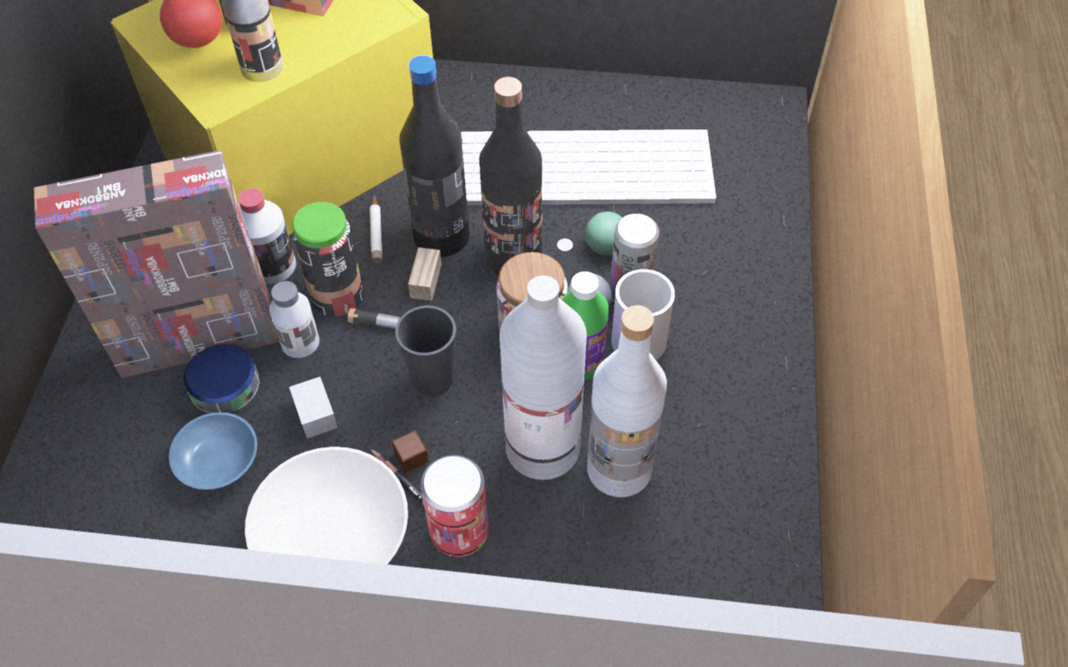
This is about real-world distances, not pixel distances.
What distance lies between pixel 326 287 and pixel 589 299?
336mm

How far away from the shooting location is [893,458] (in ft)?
3.47

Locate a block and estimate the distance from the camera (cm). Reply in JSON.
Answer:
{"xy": [313, 407], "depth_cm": 132.1}

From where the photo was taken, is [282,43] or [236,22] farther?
[282,43]

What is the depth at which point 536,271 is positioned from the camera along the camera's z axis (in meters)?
1.34

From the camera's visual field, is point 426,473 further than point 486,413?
No

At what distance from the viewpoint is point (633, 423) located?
1153mm

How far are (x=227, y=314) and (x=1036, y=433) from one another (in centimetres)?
154.3

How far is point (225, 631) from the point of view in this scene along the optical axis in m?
0.80

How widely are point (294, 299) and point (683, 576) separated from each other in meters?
0.55

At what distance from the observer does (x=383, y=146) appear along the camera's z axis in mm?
1521

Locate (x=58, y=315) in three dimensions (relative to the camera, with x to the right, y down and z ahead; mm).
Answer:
(-643, -24, 1518)

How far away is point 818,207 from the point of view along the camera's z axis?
5.208 ft

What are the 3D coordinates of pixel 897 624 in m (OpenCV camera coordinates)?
(0.223, 0.179, 0.689)

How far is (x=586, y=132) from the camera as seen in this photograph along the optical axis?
160.2 centimetres

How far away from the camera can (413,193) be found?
1.40m

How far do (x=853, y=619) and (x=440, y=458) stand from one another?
22.64 inches

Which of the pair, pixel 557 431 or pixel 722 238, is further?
pixel 722 238
